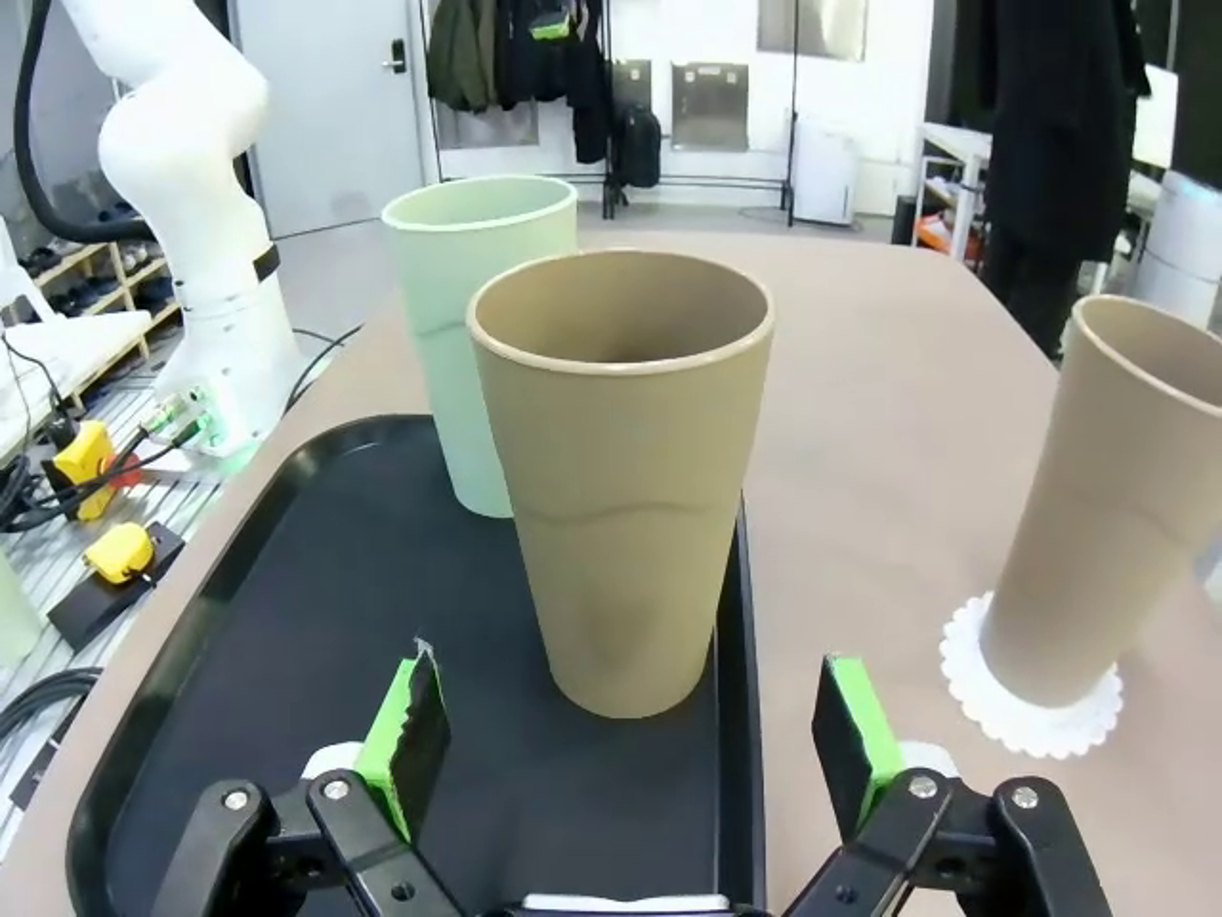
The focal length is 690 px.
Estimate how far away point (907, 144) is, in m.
3.399
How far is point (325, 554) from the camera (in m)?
0.335
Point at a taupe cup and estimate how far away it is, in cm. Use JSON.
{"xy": [596, 463], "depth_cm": 17.2}
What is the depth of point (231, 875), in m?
0.074
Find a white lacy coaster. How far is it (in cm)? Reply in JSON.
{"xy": [1033, 730], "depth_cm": 24.0}
